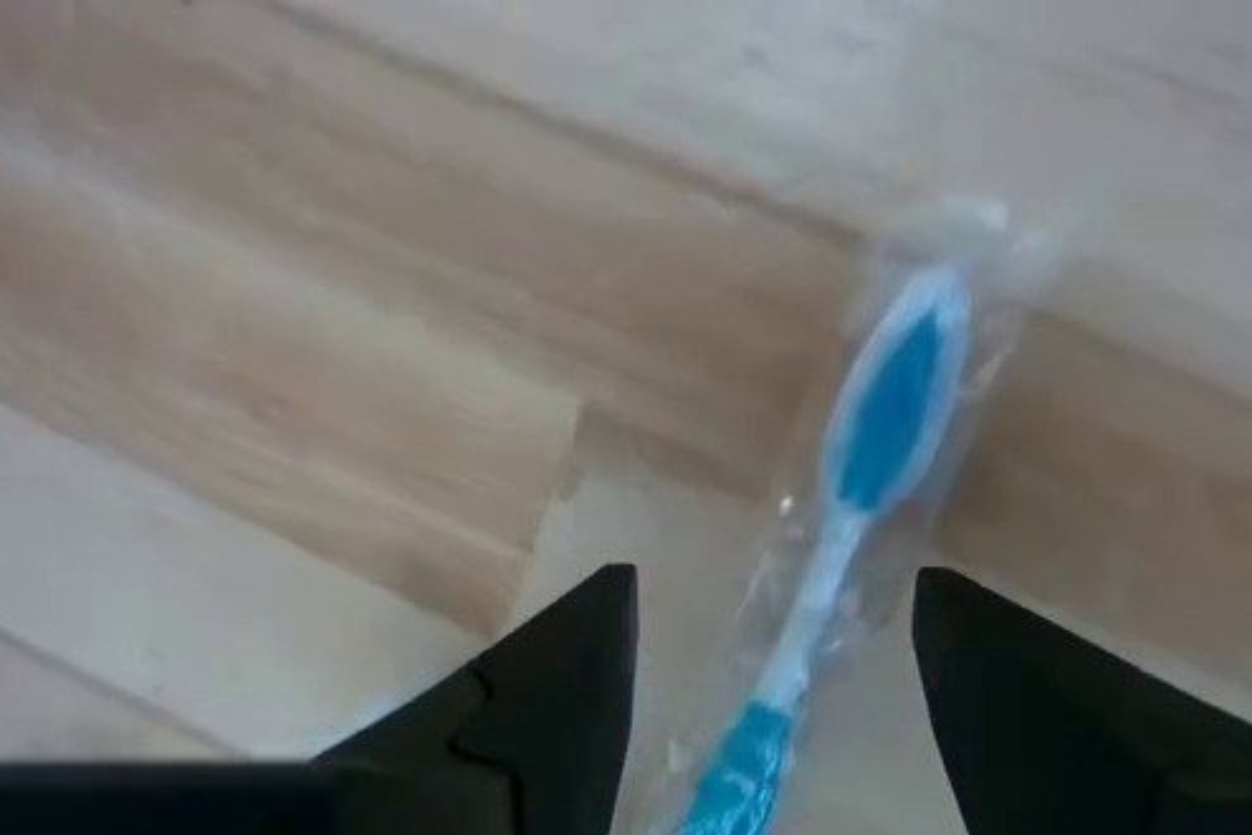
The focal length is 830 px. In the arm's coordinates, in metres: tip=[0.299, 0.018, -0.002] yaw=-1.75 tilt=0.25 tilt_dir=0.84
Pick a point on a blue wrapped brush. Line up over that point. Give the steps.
Blue wrapped brush: pixel (863, 469)
Going straight down, the gripper lands at: (786, 570)
Error right in the picture ≈ 0.011 m
Error up in the picture ≈ 0.018 m
Picture right, in the arm's axes = (cos(yaw), sin(yaw)) = (cos(-1.75), sin(-1.75)) = (-0.178, -0.984)
Picture up, in the arm's axes = (-sin(yaw), cos(yaw)) = (0.984, -0.178)
Move = error right × picture right + error up × picture up = 0.011 × (-0.178, -0.984) + 0.018 × (0.984, -0.178) = (0.016, -0.014) m
New position = tip + move = (0.299, 0.018) + (0.016, -0.014) = (0.315, 0.004) m
Distance to move = √(0.016² + (-0.014)²) = 0.021 m
Already lined up (within 0.02 m)? 0.021 ≥ 0.02, so no
